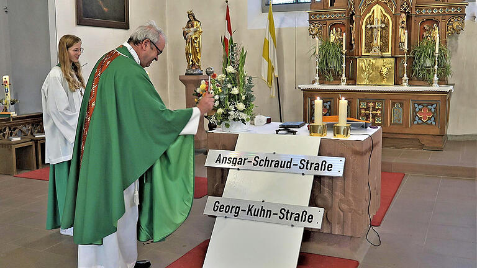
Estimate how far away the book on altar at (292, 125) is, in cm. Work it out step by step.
Opposite edges: (279, 125), (305, 124)
Actual span ~ 23.6 cm
Span in pixels = sqrt((305 - 279)**2 + (125 - 124)**2) = 26 px
Focal length ~ 490 px
Depth = focal length * actual span / span in pixels = 490 * 23.6 / 26 = 444.8 cm
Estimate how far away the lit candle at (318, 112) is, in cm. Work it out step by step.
Opposite edges: (318, 97), (318, 124)
Actual span ~ 22.5 cm
Span in pixels = 124 - 97 = 27 px
Depth = focal length * actual span / span in pixels = 490 * 22.5 / 27 = 408.3 cm
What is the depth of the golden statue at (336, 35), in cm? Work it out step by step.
Opposite edges: (334, 27), (334, 42)
Actual span ~ 26.5 cm
Span in pixels = 42 - 27 = 15 px
Depth = focal length * actual span / span in pixels = 490 * 26.5 / 15 = 865.7 cm
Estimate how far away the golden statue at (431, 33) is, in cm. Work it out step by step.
Opposite edges: (434, 23), (434, 40)
Actual span ~ 27.9 cm
Span in pixels = 40 - 23 = 17 px
Depth = focal length * actual span / span in pixels = 490 * 27.9 / 17 = 804.2 cm
